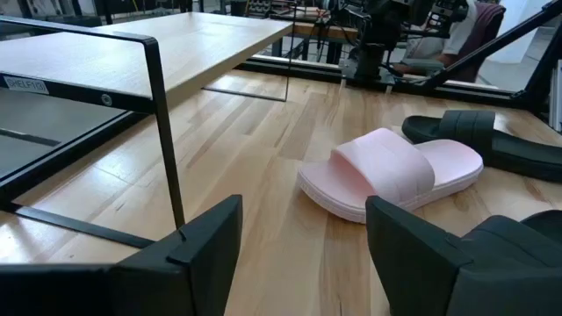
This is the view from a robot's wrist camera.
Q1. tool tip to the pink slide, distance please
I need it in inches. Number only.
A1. 8.4

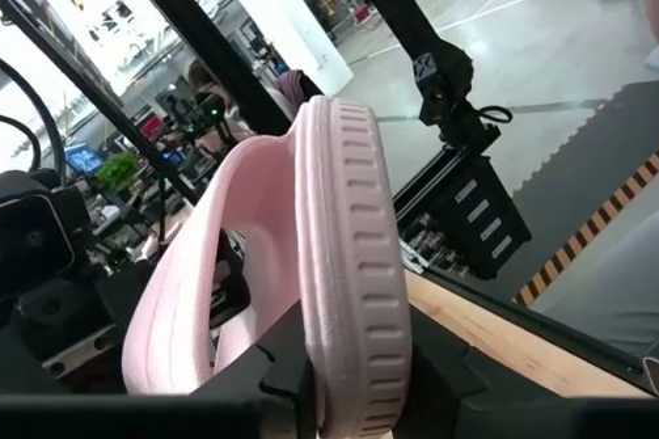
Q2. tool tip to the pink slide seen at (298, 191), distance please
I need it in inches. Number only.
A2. 1.6

